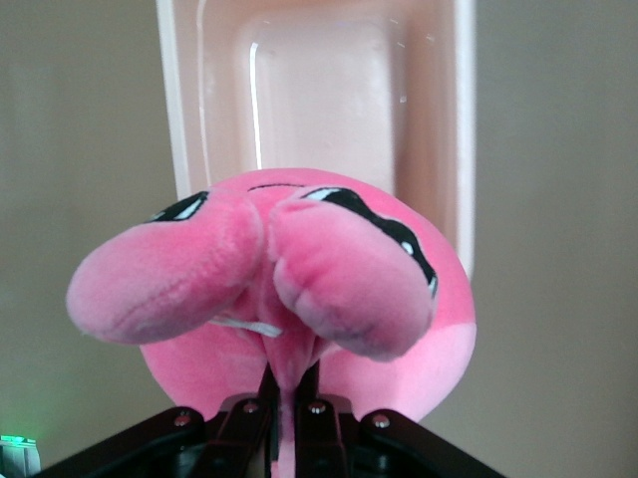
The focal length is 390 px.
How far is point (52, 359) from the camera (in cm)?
51.0
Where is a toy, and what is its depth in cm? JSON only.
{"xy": [286, 269], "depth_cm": 11.9}
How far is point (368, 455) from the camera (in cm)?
10.7
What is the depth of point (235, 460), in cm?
8.9
